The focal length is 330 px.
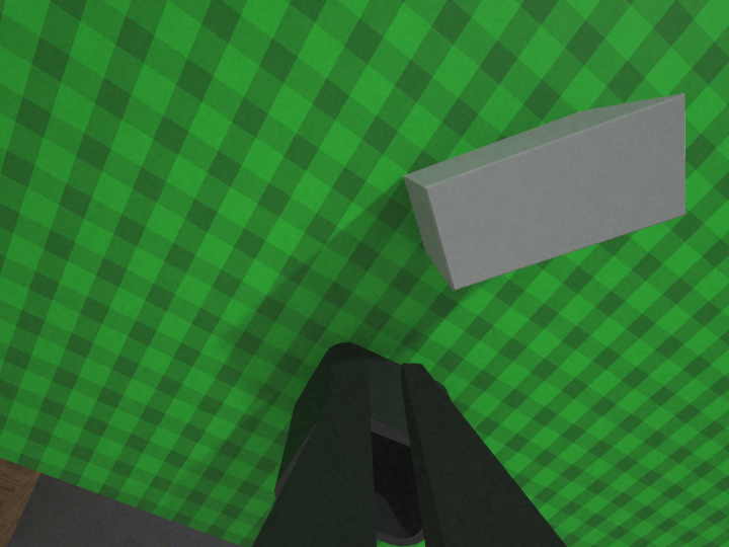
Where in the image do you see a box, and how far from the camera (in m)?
(552, 189), 0.122 m

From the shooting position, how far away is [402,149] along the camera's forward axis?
17.0 cm

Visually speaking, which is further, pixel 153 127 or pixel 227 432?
pixel 227 432

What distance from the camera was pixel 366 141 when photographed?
0.551ft

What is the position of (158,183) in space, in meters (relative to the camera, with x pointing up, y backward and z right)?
(0.047, -0.173, -0.107)

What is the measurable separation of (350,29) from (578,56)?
109 mm

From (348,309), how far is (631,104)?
0.16 metres

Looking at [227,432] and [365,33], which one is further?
[227,432]

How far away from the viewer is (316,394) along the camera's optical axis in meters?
0.18

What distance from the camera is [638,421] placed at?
239 mm

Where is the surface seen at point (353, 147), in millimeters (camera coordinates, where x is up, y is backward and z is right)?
(64, -169, -5)

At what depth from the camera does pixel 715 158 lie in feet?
0.58

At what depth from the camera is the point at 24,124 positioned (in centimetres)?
16.1

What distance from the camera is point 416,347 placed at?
0.21 meters

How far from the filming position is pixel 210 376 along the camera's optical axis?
0.706ft

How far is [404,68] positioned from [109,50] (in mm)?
136

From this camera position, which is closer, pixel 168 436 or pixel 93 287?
pixel 93 287

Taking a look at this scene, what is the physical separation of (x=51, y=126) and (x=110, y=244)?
0.06 metres
